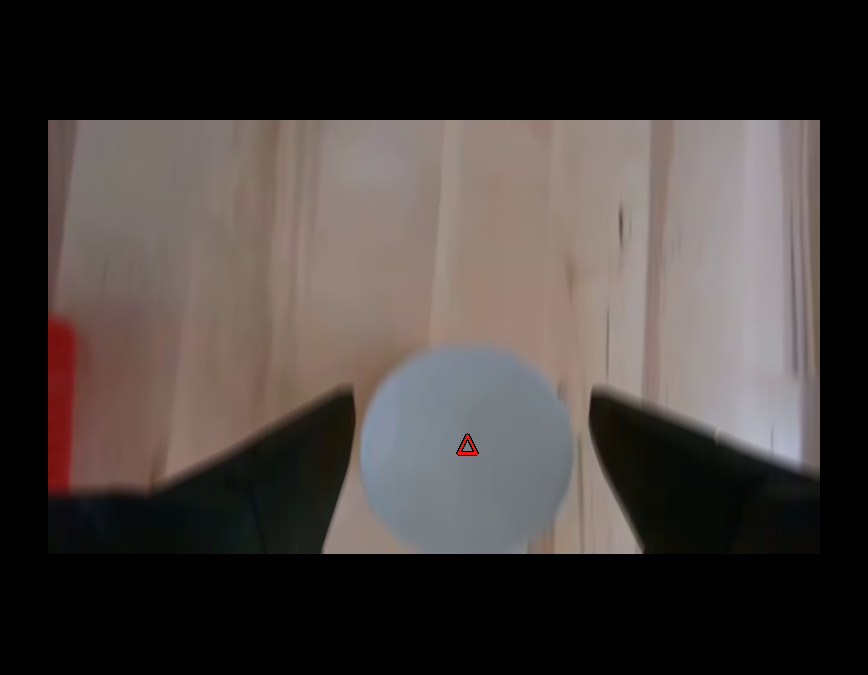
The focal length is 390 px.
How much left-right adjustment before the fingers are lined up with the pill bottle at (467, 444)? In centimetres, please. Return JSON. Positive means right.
{"right_cm": -0.5}
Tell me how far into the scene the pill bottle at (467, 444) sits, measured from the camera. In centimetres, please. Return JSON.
{"value_cm": 7.9}
